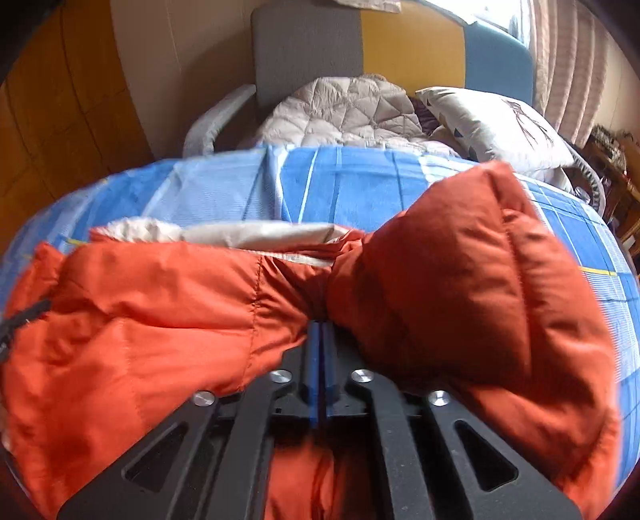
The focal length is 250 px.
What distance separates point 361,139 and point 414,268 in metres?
0.58

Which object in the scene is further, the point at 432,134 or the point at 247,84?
the point at 247,84

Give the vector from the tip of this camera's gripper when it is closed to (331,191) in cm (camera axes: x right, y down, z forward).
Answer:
(1.1, -11.4, 11.5)

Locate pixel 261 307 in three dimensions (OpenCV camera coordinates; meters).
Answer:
(-0.027, 0.019, 0.113)

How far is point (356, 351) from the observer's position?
9.1cm

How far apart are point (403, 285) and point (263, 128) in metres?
0.60

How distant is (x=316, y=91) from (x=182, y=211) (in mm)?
542

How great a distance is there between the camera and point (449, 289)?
0.231ft

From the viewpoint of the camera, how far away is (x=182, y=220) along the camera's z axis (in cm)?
23.4

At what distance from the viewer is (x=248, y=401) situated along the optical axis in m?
0.06

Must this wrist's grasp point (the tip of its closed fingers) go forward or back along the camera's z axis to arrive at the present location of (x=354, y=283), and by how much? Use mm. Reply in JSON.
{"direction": "back", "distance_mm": 28}

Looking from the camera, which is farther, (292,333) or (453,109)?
(453,109)

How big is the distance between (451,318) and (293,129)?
1.999ft

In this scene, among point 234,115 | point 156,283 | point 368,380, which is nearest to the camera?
point 368,380

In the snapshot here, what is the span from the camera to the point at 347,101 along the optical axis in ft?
1.87

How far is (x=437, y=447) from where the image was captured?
4.8cm

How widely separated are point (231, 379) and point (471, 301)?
0.313 feet

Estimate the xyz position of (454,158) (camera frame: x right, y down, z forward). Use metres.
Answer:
(0.192, -0.155, 0.290)

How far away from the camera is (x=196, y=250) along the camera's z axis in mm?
119

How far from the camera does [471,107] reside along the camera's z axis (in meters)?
0.43

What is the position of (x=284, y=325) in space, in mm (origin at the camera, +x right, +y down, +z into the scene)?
(-16, 27, 113)

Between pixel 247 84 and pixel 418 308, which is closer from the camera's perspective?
pixel 418 308

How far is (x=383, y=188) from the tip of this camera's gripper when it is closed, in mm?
178

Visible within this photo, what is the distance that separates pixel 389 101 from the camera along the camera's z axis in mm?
578

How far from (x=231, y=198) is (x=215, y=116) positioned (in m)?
0.41

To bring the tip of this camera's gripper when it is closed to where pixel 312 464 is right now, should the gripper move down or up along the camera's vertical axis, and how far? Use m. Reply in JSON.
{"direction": "down", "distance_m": 0.034}

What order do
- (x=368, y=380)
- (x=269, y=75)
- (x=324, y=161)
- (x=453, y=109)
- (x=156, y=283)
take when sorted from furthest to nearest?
1. (x=269, y=75)
2. (x=453, y=109)
3. (x=324, y=161)
4. (x=156, y=283)
5. (x=368, y=380)
